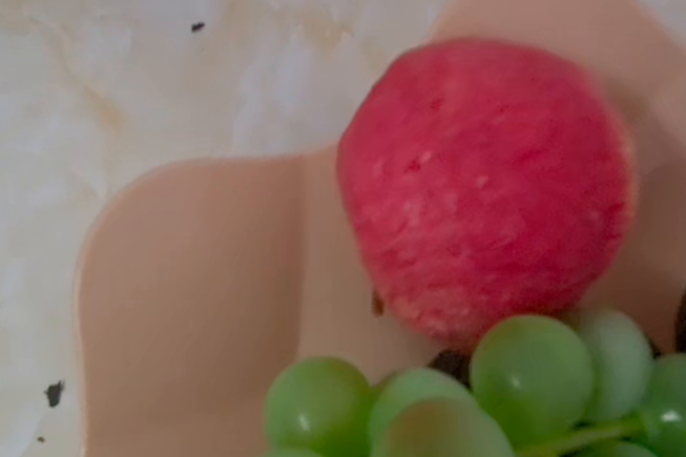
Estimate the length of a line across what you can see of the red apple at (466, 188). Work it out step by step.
Real size ≈ 5.0 cm
Edges: (354, 230), (624, 130)
Size in pixels = √((624 − 354)² + (230 − 130)²) = 288 px
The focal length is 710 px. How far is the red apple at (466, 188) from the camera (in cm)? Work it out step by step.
Distance = focal length × real size / size in pixels = 710 × 5.0 / 288 = 12.3 cm
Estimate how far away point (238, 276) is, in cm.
15.0
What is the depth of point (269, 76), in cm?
22.1
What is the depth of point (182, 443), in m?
0.149
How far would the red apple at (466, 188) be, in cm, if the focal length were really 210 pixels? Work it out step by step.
Distance = focal length × real size / size in pixels = 210 × 5.0 / 288 = 3.6 cm
